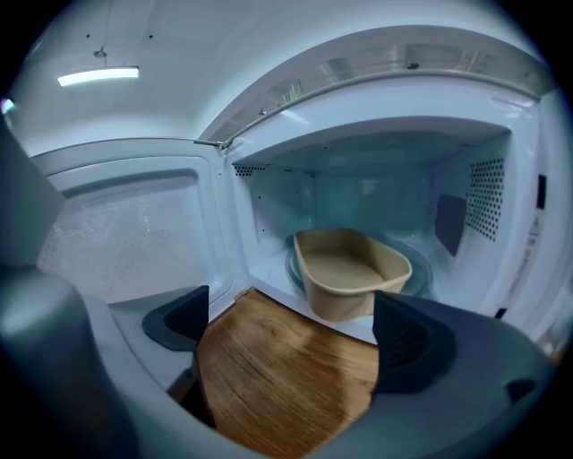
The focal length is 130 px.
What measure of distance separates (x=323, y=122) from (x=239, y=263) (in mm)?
232

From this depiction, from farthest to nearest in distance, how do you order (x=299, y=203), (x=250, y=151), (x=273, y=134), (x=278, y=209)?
1. (x=299, y=203)
2. (x=278, y=209)
3. (x=250, y=151)
4. (x=273, y=134)

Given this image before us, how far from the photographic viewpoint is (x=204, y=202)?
16.8 centimetres

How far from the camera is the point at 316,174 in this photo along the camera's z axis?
0.404m

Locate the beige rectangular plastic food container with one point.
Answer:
[349,268]

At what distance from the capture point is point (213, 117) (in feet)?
4.975

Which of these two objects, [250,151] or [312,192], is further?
[312,192]

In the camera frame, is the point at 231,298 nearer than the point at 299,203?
Yes

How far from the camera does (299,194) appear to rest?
369 mm

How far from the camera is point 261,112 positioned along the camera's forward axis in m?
2.611

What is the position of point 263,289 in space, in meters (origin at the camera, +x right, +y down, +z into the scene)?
(-0.043, 0.105, 0.219)

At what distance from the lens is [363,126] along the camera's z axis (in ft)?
0.290

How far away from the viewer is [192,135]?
2085 mm

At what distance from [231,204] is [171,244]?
10.2cm

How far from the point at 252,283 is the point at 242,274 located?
26mm

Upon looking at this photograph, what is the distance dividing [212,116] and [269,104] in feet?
5.339

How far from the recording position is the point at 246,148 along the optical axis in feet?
0.504

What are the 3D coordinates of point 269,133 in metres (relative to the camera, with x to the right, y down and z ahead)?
(-0.021, -0.102, 0.128)

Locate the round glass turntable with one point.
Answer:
(423, 270)
